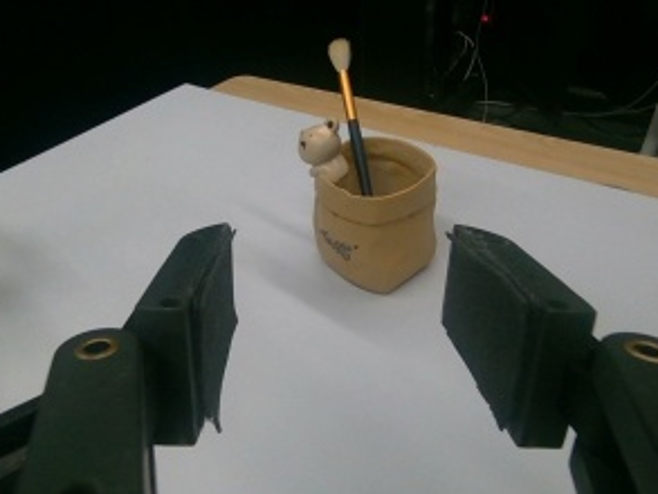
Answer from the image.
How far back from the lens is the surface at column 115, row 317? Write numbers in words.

thirty-four centimetres

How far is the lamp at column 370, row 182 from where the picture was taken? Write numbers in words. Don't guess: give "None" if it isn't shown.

None

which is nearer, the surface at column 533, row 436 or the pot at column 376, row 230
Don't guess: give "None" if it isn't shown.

the surface at column 533, row 436

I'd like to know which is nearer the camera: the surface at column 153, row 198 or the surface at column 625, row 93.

the surface at column 153, row 198

